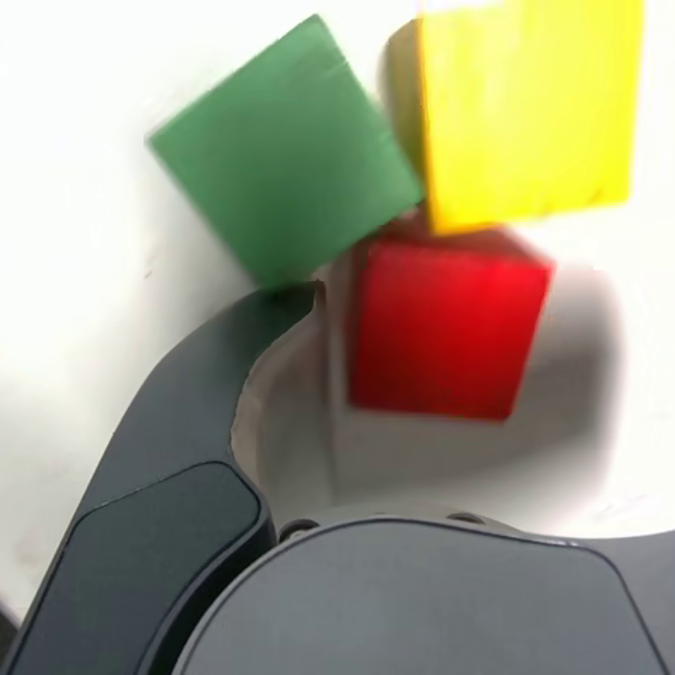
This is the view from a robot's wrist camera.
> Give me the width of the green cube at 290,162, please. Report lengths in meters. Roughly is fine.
0.04 meters
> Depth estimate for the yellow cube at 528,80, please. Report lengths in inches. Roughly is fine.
4 inches
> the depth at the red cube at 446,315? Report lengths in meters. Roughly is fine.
0.12 meters
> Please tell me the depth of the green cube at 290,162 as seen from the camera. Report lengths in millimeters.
110 millimeters
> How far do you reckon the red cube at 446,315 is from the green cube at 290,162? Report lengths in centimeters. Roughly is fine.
5 centimeters
